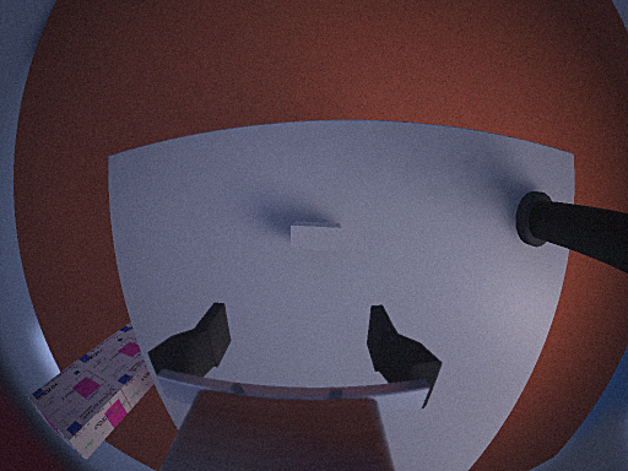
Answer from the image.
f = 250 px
Your fingertips get to the surface at column 294, row 126 if you move the hand 1.8 centimeters left, 15.5 centimeters up and 21.9 centimeters forward.
Counting only the direction the gripper points, the surface at column 492, row 279 is ahead of the jaw tips by 18.4 centimeters.
The fingertips would come level with the surface at column 232, row 304 after a forward move of 22.0 centimeters.
